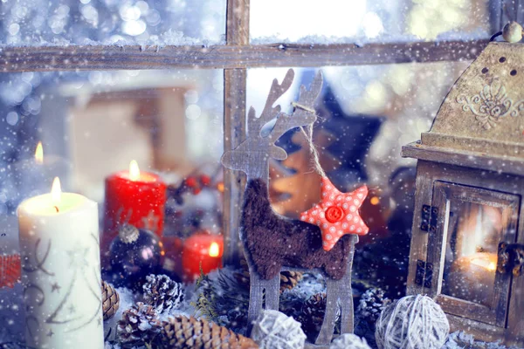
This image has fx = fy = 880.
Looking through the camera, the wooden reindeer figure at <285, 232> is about 80 cm away.
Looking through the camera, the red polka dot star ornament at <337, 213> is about 78 cm away.
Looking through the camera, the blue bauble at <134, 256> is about 87 cm away.
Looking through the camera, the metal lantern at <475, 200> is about 82 cm away.
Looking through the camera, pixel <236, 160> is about 80 cm away.
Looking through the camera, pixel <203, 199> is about 94 cm away.
